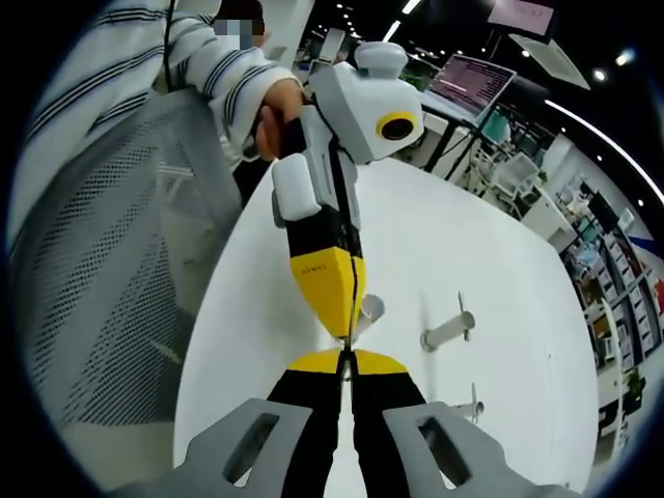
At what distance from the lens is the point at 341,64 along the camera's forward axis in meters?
0.105

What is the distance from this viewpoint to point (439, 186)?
1.603ft

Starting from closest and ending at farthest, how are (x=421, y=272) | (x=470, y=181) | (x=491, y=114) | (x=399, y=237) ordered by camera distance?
(x=421, y=272)
(x=399, y=237)
(x=491, y=114)
(x=470, y=181)

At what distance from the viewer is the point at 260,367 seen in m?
0.159

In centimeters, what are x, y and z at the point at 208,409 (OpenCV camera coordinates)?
(-10.8, 12.5, 12.0)

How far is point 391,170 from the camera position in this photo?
0.451m

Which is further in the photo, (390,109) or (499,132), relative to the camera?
(499,132)

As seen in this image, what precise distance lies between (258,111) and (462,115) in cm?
60.0

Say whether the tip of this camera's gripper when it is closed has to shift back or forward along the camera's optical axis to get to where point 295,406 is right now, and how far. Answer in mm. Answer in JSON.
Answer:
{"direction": "back", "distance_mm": 70}

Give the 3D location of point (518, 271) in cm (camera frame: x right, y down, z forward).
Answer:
(41.0, 3.9, 39.1)

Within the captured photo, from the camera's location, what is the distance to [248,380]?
0.488 feet

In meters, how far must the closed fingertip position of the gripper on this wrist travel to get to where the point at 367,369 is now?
0.043

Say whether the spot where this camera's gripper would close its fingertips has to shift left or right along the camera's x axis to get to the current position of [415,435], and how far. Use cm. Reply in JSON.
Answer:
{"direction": "right", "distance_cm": 1.6}

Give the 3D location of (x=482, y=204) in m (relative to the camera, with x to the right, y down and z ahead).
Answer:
(0.413, -0.145, 0.538)

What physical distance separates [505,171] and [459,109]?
182.7 centimetres

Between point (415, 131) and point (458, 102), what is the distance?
63.0cm

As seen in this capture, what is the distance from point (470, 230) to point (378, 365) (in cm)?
42.0

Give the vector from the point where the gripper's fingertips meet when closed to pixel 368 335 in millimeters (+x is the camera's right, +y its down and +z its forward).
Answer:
(23, 19, 83)

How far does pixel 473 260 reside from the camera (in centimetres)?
34.4

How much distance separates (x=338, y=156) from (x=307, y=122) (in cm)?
4.8

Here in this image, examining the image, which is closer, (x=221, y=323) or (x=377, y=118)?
(x=377, y=118)

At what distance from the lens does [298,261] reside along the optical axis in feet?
0.357

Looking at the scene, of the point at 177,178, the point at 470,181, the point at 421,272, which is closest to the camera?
the point at 177,178

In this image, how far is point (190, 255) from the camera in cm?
20.3

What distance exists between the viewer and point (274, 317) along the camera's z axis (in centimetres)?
19.1

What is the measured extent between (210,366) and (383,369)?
0.148 meters

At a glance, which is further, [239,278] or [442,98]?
[442,98]
